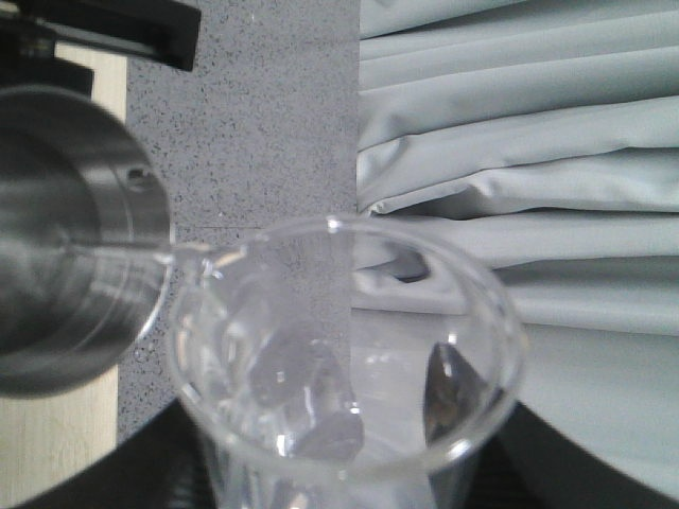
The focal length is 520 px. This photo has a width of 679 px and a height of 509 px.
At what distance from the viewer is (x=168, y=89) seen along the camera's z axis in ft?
1.01

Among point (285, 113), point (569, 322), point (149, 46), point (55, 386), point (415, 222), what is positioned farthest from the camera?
point (415, 222)

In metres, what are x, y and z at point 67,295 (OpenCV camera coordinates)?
(-0.054, 0.010, 0.103)

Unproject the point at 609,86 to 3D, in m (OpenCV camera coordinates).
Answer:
(0.229, -0.135, 0.452)

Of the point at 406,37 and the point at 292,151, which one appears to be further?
the point at 406,37

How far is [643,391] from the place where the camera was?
483 millimetres

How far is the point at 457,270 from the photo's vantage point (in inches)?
12.35

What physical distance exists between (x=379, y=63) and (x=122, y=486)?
0.53 metres

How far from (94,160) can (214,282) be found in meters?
0.04

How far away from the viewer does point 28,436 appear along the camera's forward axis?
0.22m

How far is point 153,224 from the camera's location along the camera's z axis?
0.10m

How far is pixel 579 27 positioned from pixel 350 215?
27.1 centimetres

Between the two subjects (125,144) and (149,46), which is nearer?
(125,144)

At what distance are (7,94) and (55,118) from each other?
0.01m

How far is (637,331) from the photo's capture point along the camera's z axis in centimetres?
43.9

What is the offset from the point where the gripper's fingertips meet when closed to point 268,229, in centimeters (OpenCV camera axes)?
(-5.5, -4.2, 25.8)

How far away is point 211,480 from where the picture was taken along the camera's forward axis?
73 millimetres

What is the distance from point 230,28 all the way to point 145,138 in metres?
0.12

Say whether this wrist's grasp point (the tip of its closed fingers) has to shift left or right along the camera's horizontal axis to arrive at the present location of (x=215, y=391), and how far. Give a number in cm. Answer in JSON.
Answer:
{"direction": "left", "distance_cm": 2.3}

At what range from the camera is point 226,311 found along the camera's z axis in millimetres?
107

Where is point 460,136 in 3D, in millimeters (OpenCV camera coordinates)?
(116, -106, 513)

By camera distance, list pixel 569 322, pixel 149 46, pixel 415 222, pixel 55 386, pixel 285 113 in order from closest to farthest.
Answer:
pixel 55 386 < pixel 149 46 < pixel 285 113 < pixel 569 322 < pixel 415 222

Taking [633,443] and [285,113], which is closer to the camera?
[285,113]

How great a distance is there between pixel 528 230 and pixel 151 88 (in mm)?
338

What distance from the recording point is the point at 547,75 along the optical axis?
0.46 meters

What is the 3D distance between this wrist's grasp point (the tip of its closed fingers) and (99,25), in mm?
108

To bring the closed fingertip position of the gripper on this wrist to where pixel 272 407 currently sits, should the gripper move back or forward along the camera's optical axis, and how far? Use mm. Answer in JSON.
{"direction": "back", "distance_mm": 25}
